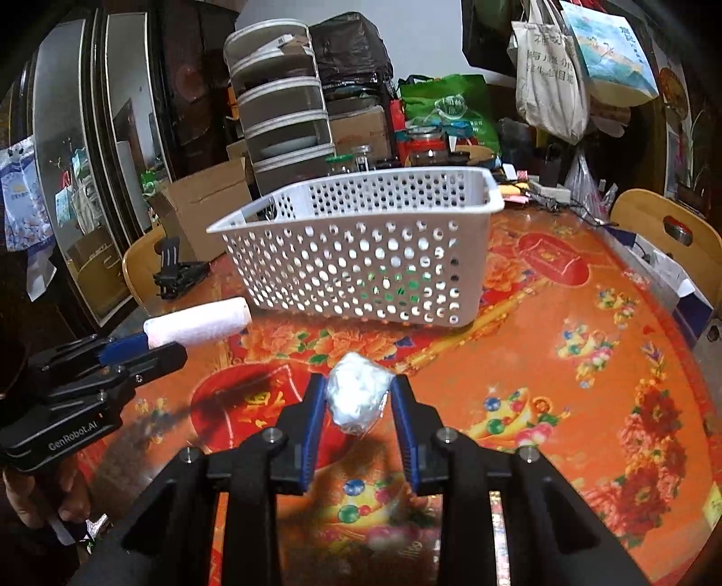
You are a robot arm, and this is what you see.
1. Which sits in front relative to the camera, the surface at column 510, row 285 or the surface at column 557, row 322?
Looks like the surface at column 557, row 322.
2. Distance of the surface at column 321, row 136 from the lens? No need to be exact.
I'd estimate 63 centimetres.
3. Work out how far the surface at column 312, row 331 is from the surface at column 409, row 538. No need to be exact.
Estimated: 23 centimetres.
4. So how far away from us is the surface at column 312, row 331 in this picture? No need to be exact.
It's 30 centimetres away.
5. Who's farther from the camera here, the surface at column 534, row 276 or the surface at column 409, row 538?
The surface at column 534, row 276 sits farther back.
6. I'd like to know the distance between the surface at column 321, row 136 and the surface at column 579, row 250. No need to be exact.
I get 65 centimetres.
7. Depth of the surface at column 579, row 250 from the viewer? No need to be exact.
About 34 centimetres from the camera.
